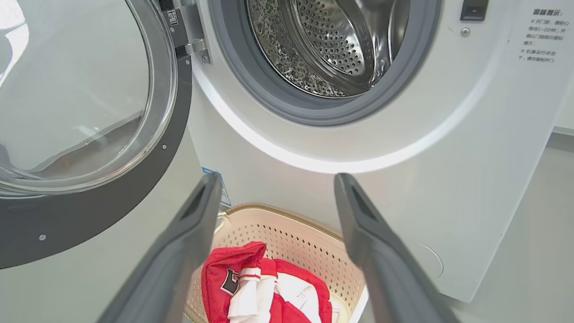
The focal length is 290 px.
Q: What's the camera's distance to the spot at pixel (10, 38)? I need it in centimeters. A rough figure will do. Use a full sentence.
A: The z-distance from the camera to the spot at pixel (10, 38) is 28 cm.
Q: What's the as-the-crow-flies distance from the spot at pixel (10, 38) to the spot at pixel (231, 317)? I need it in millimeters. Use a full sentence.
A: Taking depth into account, the spot at pixel (10, 38) and the spot at pixel (231, 317) are 442 mm apart.
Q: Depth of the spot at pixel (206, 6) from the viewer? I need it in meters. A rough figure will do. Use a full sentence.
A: Looking through the camera, the spot at pixel (206, 6) is about 0.44 m away.
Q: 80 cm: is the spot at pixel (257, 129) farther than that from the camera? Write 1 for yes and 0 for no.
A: 0
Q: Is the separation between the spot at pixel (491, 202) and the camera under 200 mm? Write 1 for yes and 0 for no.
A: 0
